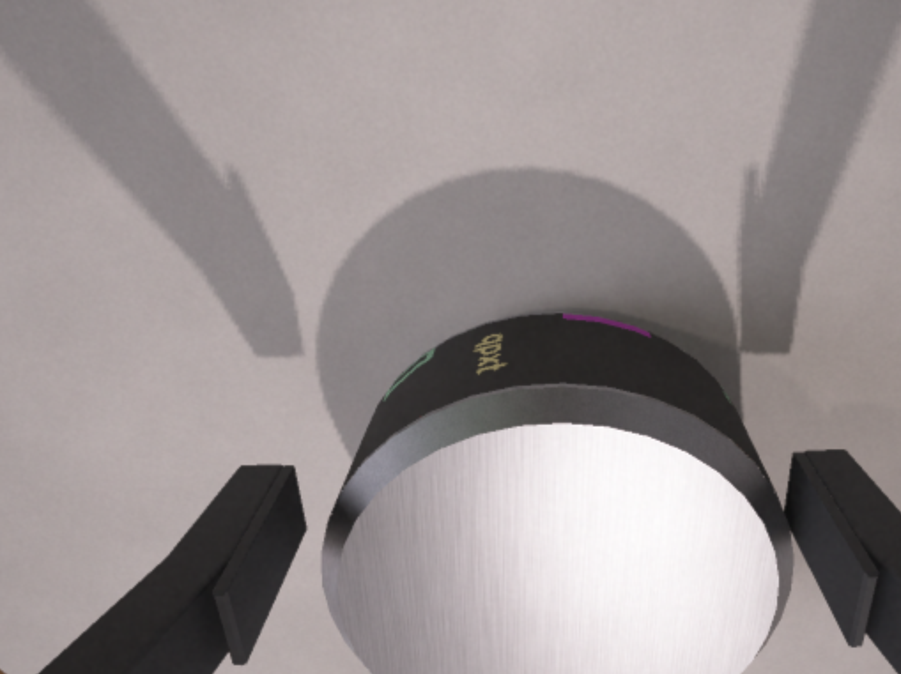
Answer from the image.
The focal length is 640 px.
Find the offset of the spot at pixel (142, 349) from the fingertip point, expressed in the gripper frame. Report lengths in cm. Left 8.3 centimetres, up 1.6 centimetres and forward 2.6 centimetres
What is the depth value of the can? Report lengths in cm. 10.5 centimetres
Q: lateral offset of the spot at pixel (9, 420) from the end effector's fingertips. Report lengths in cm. Left 11.6 centimetres
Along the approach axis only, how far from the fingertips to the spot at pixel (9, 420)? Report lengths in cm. 2.7 centimetres
